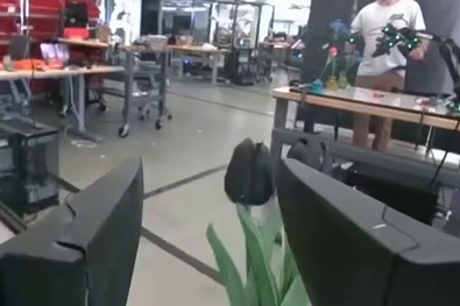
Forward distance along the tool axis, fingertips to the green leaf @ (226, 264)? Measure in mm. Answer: approximately 112 millimeters
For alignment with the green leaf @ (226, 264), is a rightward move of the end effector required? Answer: yes
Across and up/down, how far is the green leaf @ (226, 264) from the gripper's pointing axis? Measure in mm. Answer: right by 24 millimeters, then down by 141 millimeters
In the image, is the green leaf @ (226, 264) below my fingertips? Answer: yes
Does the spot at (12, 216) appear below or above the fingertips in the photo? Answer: below
